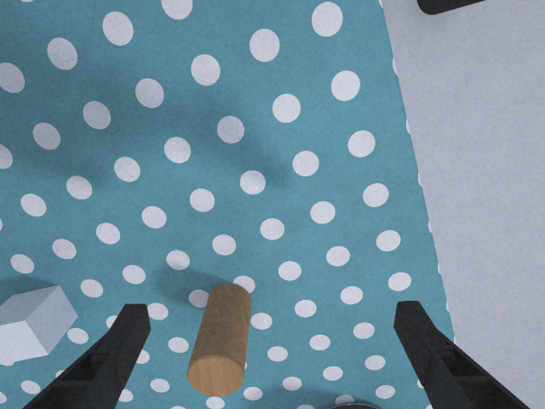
<question>How far does the camera sit from the cylinder near (221,342)?</question>
<answer>19.5 cm</answer>
<question>Using depth, how far is the cylinder near (221,342) from pixel (503,371)?</question>
<answer>160.1 cm</answer>
<question>How far off is pixel (534,320) from the block near (33,323)?</question>
<answer>155.4 cm</answer>
<question>Tell me how far into the scene the block near (33,323) sits, measured from the camera.</question>
<answer>22.2 cm</answer>
<question>Tell me whether pixel (265,128) is closer to the camera than pixel (7,262). Return a boolean.</question>
<answer>True</answer>
<question>what depth is pixel (102,303) at</question>
<answer>25.6 cm</answer>
